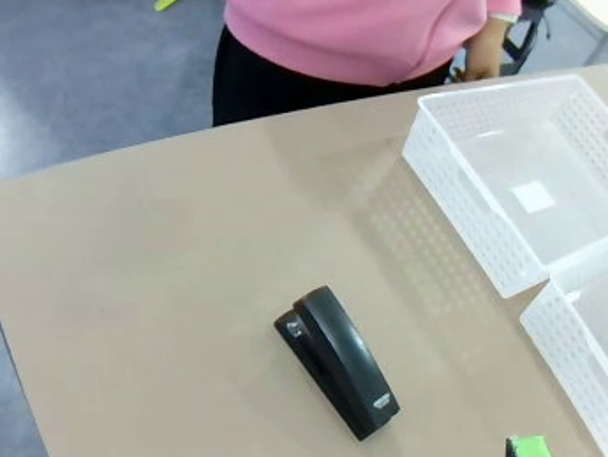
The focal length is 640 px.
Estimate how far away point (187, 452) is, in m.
0.450
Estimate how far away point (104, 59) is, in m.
1.898
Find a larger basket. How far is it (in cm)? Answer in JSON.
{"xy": [578, 385], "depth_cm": 53.9}
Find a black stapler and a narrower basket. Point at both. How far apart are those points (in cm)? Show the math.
Black stapler: pixel (335, 362), depth ≈ 46.8 cm
Narrower basket: pixel (452, 209), depth ≈ 61.9 cm
Difference across the image ≈ 18.6 cm
Depth difference = 61.9 − 46.8 = 15.1 cm
Total distance = √(difference across the image² + depth difference²) = √(18.6² + 15.1²) = 24.0 cm
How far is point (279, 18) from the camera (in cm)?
72.3
